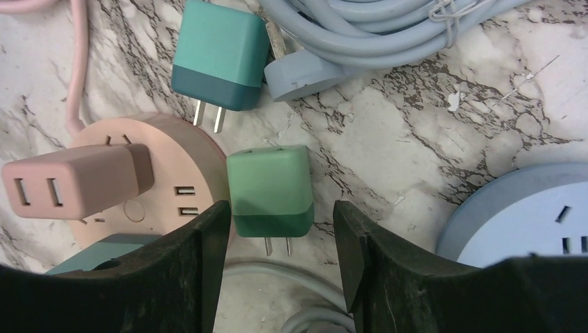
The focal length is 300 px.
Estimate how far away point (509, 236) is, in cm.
12.8
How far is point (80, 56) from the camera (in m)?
0.186
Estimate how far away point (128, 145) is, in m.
0.150
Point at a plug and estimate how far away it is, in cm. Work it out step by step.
Pixel: (270, 185)
Edges: (266, 148), (276, 237)
Size in pixels = √((276 − 266)² + (237 − 148)²) = 90 px
Real size ≈ 4.7 cm
Distance from the camera = focal length × real size ÷ size in pixels = 300 × 4.7 ÷ 90 = 15.7 cm
